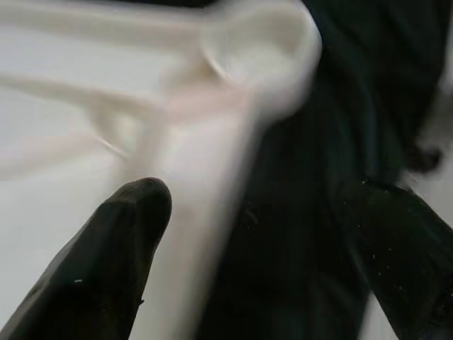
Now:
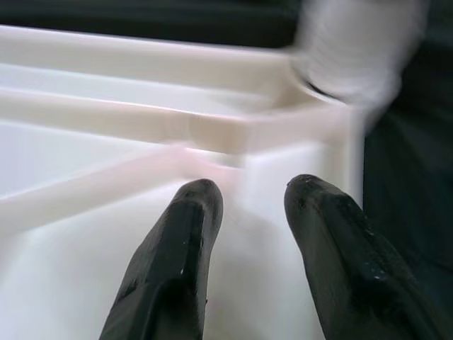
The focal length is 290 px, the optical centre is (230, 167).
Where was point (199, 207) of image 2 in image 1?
on the gripper
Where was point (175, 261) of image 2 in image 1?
on the gripper
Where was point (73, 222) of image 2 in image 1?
out of view
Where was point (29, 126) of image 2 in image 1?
out of view
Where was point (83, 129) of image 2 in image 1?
out of view
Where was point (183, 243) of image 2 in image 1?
on the gripper
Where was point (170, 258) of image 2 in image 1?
on the gripper
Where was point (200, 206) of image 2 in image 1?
on the gripper
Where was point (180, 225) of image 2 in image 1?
on the gripper
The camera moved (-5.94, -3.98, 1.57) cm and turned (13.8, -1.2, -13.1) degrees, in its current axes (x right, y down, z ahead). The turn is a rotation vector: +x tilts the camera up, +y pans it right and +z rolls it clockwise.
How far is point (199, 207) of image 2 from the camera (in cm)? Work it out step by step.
In image 1: it moves with the camera, so can't triangulate
Depth ≈ 7.4 cm
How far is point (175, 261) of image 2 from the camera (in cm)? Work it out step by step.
In image 1: it moves with the camera, so can't triangulate
Depth ≈ 6.0 cm
